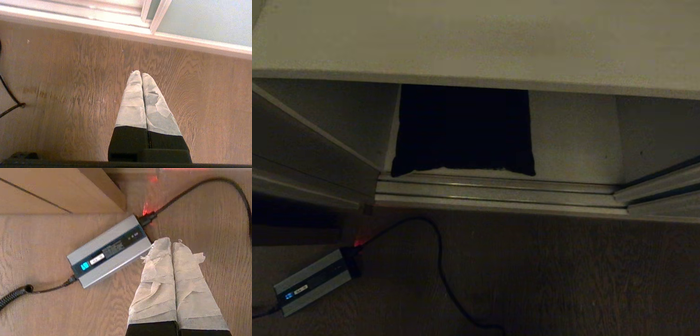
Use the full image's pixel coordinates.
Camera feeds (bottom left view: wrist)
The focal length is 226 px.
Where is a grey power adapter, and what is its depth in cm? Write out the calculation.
Position in the image: (109, 257)
Endpoints: (73, 273), (144, 230)
Size in the image = sqrt((144 - 73)^2 + (273 - 230)^2) = 83 px
Actual size: about 22.3 cm
Distance from the camera = focal length * actual size / size in the image = 226 * 22.3 / 83 = 60.7 cm
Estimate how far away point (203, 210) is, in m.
0.62
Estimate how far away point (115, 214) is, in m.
0.65
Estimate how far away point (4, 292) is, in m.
0.70
